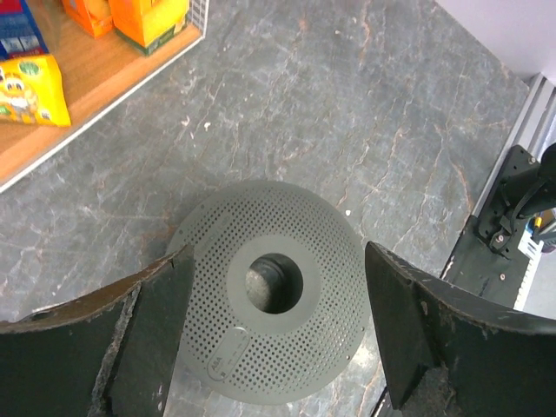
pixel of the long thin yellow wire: not visible
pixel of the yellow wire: not found
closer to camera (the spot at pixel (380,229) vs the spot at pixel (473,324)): the spot at pixel (473,324)
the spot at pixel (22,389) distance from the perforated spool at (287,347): 261 mm
